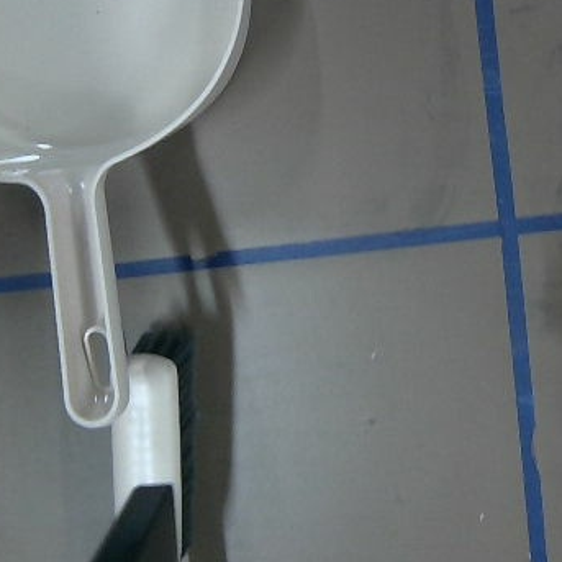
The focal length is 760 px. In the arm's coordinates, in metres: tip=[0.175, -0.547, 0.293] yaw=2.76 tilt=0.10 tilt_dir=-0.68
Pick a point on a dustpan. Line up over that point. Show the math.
Dustpan: pixel (48, 28)
Where the gripper would land: (420, 286)
Error right in the image ≈ -0.214 m
Error up in the image ≈ 0.157 m
Image right, in the arm's axes = (cos(yaw), sin(yaw)) = (cos(2.76), sin(2.76)) = (-0.928, 0.372)
Image up, in the arm's axes = (-sin(yaw), cos(yaw)) = (-0.372, -0.928)
Move = error right × image right + error up × image up = -0.214 × (-0.928, 0.372) + 0.157 × (-0.372, -0.928) = (0.140, -0.225) m
Goal = tip + move = (0.175, -0.547) + (0.140, -0.225) = (0.315, -0.772) m
Length of the move = √(0.140² + (-0.225)²) = 0.265 m
Lined up already (within 0.02 m)? 0.265 ≥ 0.02, so no
